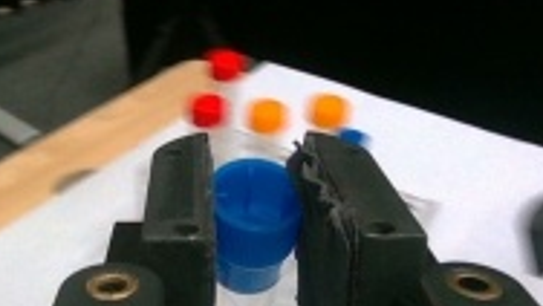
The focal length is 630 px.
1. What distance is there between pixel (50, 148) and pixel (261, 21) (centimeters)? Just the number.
99.6
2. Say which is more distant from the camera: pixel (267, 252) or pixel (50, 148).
pixel (50, 148)
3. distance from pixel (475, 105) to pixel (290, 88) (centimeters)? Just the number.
59.7
